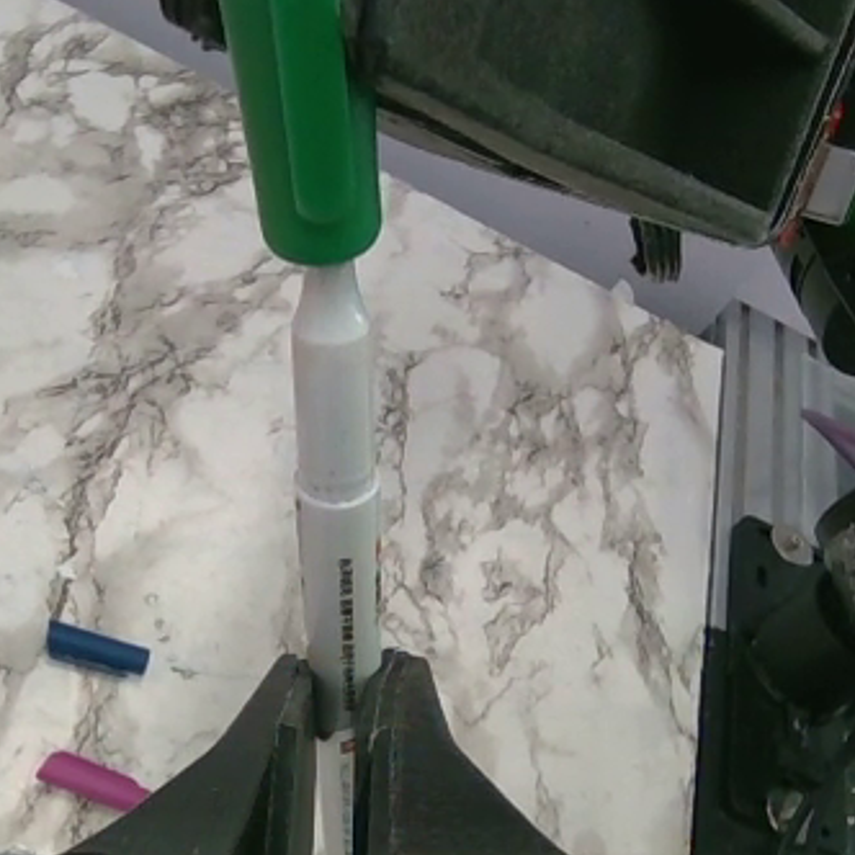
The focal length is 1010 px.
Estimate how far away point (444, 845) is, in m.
0.08
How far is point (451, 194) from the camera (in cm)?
69.5
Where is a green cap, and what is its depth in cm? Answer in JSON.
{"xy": [310, 117], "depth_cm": 8.3}
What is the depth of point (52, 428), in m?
0.46
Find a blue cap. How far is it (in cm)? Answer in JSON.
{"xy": [73, 645], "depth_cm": 39.9}
